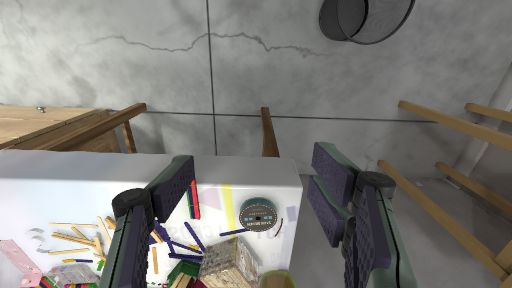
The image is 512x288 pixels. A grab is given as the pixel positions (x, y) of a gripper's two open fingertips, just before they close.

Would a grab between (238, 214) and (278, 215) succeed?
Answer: Yes

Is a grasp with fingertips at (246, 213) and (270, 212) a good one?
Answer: No

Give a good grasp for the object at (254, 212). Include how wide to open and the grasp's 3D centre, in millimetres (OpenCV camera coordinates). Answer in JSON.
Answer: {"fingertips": [[238, 213], [278, 212]], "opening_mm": 90, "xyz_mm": [5, 154, 436]}

